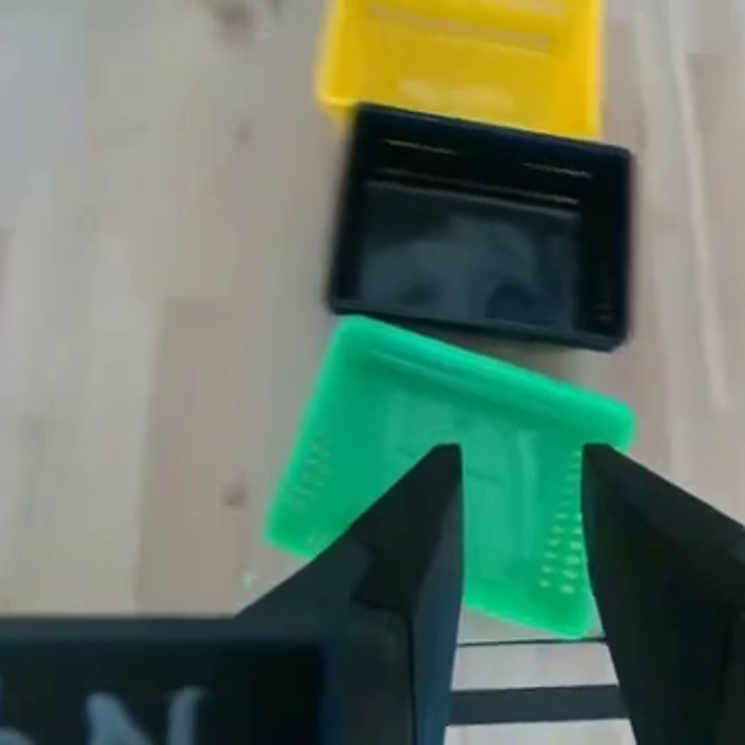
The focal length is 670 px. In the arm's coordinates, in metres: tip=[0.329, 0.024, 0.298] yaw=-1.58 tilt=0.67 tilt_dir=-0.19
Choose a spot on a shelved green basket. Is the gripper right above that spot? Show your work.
Shelved green basket: at (512, 472)
Spot straight below the gripper: (394, 544)
Offset right in the picture ≈ 0.061 m
Offset up in the picture ≈ 0.037 m
Picture right, in the arm's axes = (cos(yaw), sin(yaw)) = (cos(-1.58), sin(-1.58)) = (-0.009, -1.000)
Picture up, in the arm's axes = (-sin(yaw), cos(yaw)) = (1.000, -0.009)
Move = offset right × picture right + offset up × picture up = 0.061 × (-0.009, -1.000) + 0.037 × (1.000, -0.009) = (0.036, -0.061) m
Goal = tip + move = (0.329, 0.024) + (0.036, -0.061) = (0.365, -0.037) m
Distance to move = √(0.036² + (-0.061)²) = 0.071 m
Lined up (within 0.02 m)? 0.071 ≥ 0.02, so no
